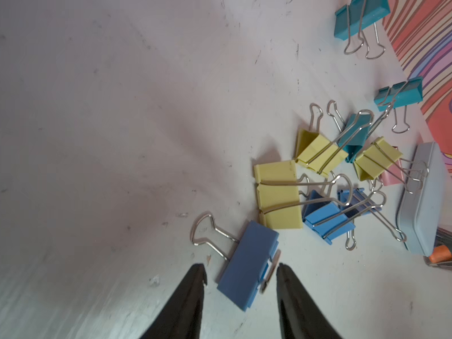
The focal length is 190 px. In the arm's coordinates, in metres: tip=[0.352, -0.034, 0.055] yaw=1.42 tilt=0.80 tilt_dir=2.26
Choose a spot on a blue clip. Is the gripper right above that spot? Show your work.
Blue clip: at (241, 281)
Spot straight below the gripper: (203, 251)
Error right in the image ~ 0.020 m
Error up in the image ~ -0.017 m
Image right, in the arm's axes = (cos(yaw), sin(yaw)) = (cos(1.42), sin(1.42)) = (0.150, 0.989)
Image up, in the arm's axes = (-sin(yaw), cos(yaw)) = (-0.989, 0.150)
Move = error right * image right + error up * image up = 0.020 * (0.150, 0.989) + (-0.017) * (-0.989, 0.150) = (0.020, 0.017) m
Goal = tip + move = (0.352, -0.034) + (0.020, 0.017) = (0.372, -0.017) m
Length of the move = sqrt(0.020**2 + 0.017**2) = 0.026 m
Lined up (within 0.02 m)? 0.026 >= 0.02, so no
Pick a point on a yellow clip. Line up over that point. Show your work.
Yellow clip: at (379, 157)
Spot straight below the gripper: (203, 251)
Error right in the image ~ 0.222 m
Error up in the image ~ 0.075 m
Image right, in the arm's axes = (cos(yaw), sin(yaw)) = (cos(1.42), sin(1.42)) = (0.150, 0.989)
Image up, in the arm's axes = (-sin(yaw), cos(yaw)) = (-0.989, 0.150)
Move = error right * image right + error up * image up = 0.222 * (0.150, 0.989) + 0.075 * (-0.989, 0.150) = (-0.041, 0.231) m
Goal = tip + move = (0.352, -0.034) + (-0.041, 0.231) = (0.311, 0.197) m
Length of the move = sqrt((-0.041)**2 + 0.231**2) = 0.235 m
Lined up to begin with (within 0.02 m)? 0.235 >= 0.02, so no
